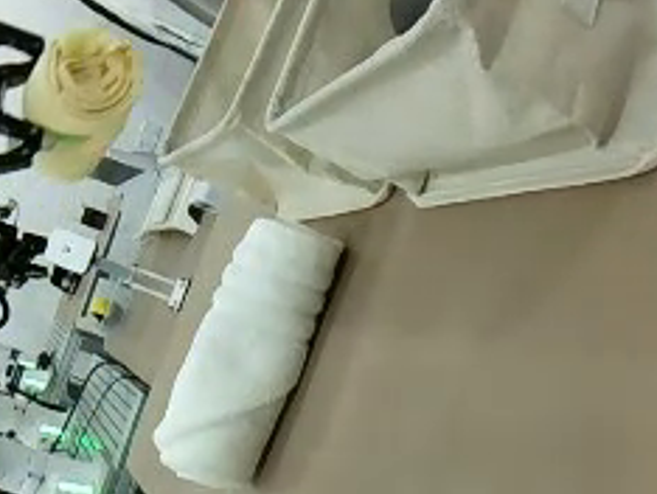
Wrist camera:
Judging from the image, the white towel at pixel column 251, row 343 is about 0.21 metres long.
